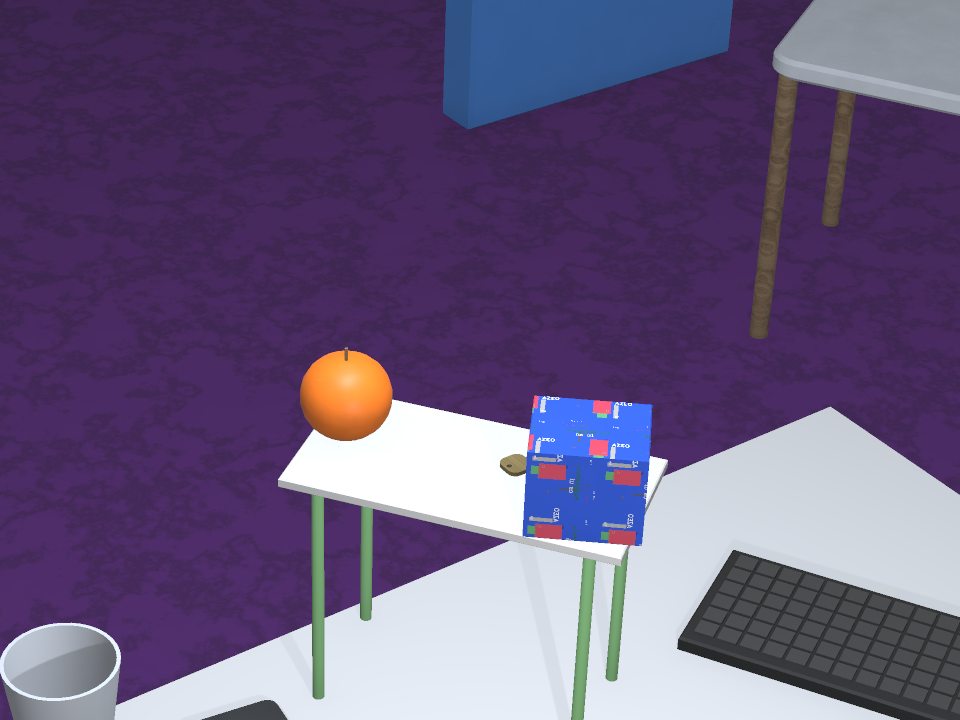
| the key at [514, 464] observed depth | 1.7 m |
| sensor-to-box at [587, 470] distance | 1.6 m |
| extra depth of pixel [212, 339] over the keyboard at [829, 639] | 1.6 m |
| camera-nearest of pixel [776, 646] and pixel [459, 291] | pixel [776, 646] |
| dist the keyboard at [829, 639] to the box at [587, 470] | 0.4 m |
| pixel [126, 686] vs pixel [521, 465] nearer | pixel [521, 465] |
